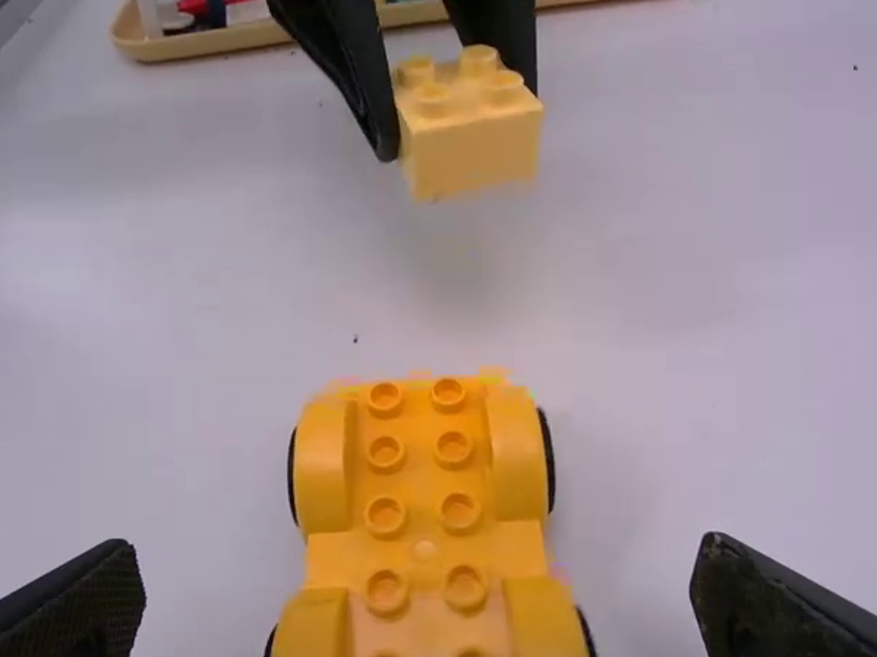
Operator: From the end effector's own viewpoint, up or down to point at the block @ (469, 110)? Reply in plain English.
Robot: Up from the camera's view.
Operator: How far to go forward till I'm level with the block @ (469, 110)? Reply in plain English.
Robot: Something like 2.9 in.
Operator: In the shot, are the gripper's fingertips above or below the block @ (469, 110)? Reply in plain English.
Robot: In the shot, the gripper's fingertips are below the block @ (469, 110).
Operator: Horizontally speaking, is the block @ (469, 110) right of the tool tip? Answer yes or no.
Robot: Yes.
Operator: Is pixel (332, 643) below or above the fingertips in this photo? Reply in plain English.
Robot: Pixel (332, 643) appears below the fingertips in the photo.
